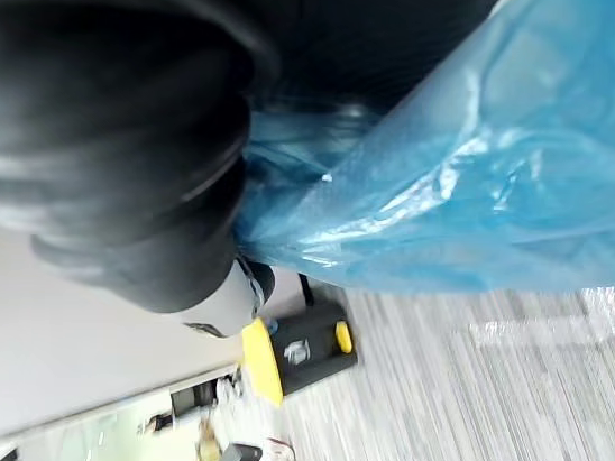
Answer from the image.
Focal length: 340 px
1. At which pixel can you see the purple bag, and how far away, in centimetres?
not in the image
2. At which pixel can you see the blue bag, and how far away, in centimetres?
x=475, y=172, 7.5 cm
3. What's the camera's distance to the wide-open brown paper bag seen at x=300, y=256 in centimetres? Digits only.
no wide-open brown paper bag in view
